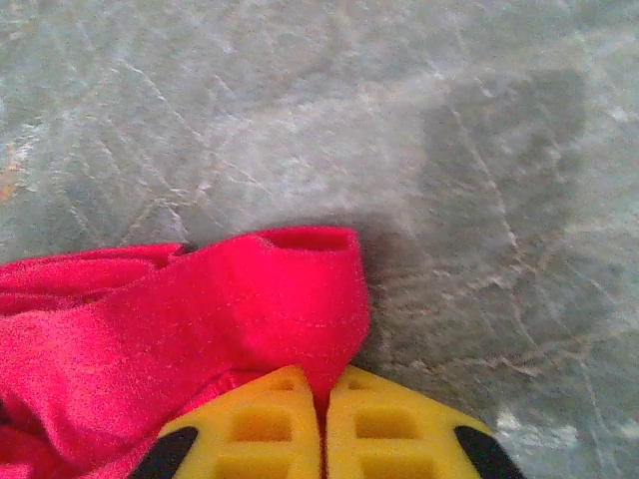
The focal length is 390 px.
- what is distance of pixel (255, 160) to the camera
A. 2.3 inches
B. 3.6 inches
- B
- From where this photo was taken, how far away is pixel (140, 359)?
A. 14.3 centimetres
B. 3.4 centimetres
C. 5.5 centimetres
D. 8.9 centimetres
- D
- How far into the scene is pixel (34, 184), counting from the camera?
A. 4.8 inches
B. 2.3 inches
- A
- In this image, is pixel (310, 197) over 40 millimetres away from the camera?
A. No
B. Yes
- B
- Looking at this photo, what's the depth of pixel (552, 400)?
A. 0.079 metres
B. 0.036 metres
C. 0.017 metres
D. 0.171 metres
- A
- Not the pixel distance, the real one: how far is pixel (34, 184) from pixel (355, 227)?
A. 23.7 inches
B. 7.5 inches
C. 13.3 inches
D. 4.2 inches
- D
